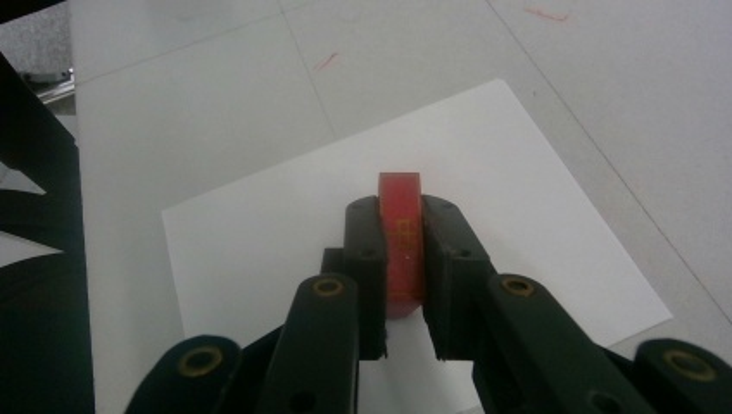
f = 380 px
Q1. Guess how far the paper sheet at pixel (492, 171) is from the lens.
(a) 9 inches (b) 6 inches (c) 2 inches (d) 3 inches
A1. b

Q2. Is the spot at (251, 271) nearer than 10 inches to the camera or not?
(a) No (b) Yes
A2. b

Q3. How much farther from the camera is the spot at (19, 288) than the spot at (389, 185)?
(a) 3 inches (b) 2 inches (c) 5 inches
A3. a

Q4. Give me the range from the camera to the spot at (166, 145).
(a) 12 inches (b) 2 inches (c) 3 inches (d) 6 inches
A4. d

